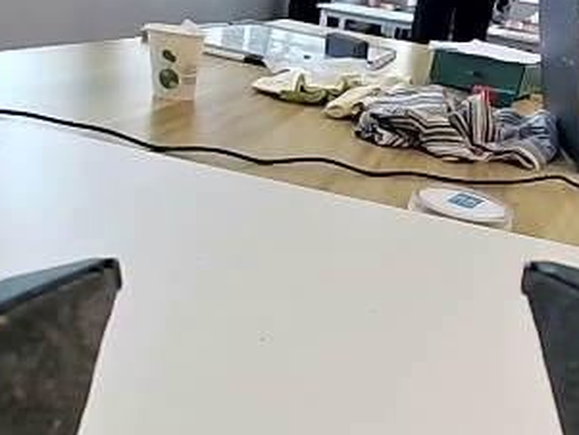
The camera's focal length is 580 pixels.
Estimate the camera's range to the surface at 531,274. 3.6 inches.
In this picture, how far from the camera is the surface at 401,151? 26.4 inches.
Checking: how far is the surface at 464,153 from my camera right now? 26.0 inches.
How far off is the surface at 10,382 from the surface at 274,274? 10.6 inches.
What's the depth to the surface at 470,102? 27.6 inches.
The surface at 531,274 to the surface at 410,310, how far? 9.1 inches.
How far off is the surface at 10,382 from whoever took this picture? 2.7 inches.
